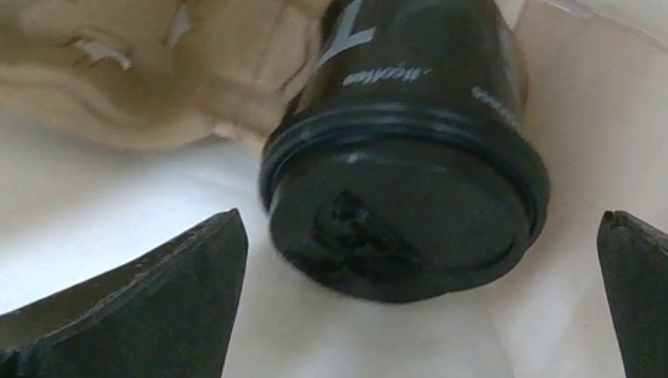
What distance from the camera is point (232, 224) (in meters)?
0.14

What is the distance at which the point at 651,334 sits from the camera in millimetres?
110

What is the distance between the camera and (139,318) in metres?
0.10

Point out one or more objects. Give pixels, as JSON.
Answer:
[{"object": "black coffee cup", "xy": [401, 158]}]

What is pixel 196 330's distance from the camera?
0.12 meters

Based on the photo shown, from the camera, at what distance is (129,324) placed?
0.321 ft

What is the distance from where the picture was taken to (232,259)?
14.5 cm

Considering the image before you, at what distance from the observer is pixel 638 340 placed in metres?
0.12
